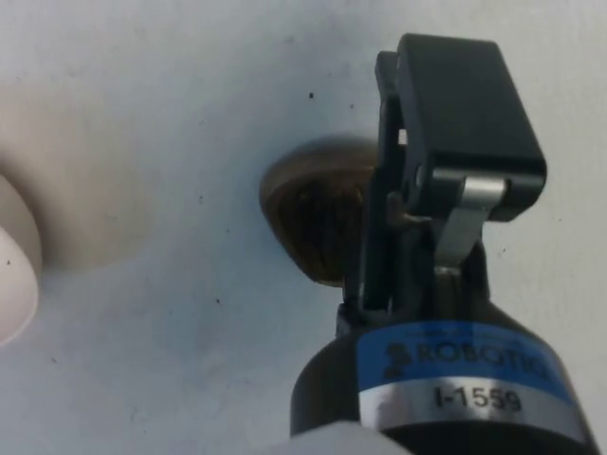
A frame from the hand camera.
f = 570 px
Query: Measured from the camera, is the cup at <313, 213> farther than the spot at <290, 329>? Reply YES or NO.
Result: NO
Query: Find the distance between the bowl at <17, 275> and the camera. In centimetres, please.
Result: Somewhere near 31.8 cm.
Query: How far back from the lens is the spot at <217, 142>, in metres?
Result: 0.288 m, roughly.
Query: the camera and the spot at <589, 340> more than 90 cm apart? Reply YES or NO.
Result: NO
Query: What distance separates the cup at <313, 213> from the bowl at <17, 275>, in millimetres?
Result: approx 165 mm
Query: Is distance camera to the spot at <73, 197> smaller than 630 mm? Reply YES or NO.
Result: YES
